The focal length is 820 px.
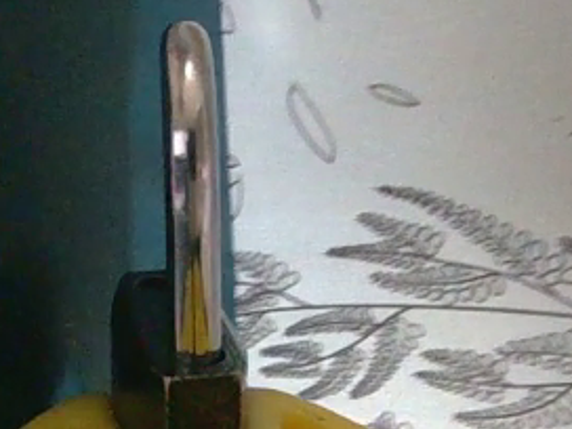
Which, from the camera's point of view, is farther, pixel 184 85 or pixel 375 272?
pixel 375 272

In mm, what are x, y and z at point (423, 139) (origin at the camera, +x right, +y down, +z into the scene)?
(19, -11, 120)

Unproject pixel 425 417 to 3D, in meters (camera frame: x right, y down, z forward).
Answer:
(0.021, 0.030, 0.131)

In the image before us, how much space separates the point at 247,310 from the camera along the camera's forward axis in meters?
0.14

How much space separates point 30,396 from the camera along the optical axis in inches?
3.66

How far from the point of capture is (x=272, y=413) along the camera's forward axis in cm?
8.7

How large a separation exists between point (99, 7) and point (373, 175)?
4.8 centimetres

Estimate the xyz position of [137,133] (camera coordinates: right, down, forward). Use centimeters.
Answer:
(-2.0, -1.1, 10.7)

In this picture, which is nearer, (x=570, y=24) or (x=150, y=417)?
(x=150, y=417)

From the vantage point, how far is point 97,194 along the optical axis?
10.1 cm

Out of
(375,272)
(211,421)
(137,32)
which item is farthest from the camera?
(375,272)

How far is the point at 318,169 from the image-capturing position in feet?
0.42

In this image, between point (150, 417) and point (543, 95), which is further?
point (543, 95)

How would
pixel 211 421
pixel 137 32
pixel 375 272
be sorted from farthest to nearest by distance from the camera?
pixel 375 272 → pixel 137 32 → pixel 211 421

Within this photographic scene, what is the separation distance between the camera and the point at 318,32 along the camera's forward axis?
0.401ft

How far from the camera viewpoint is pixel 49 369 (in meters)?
0.10

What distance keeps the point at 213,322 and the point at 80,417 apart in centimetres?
1.9

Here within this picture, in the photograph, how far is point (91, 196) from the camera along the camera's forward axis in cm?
10.0

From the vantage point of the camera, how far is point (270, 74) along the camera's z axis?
0.13 metres

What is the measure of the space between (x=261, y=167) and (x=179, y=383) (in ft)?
0.20

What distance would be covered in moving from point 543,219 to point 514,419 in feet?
0.10
